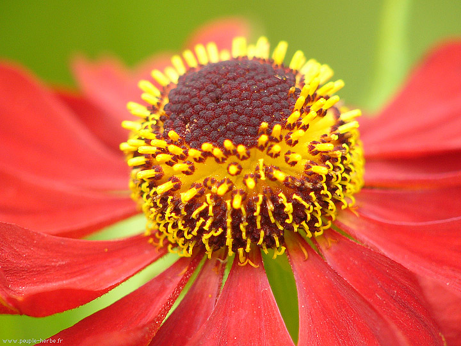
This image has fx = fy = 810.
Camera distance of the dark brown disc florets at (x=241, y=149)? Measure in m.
Roughly 0.062 metres from the viewpoint.
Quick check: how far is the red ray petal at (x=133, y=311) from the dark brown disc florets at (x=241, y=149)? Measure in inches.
0.6 inches or so.
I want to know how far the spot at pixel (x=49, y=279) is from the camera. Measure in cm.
6.2 centimetres.
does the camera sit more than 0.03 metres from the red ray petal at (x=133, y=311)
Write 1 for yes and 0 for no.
1
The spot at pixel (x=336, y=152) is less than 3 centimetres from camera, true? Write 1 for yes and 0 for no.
0
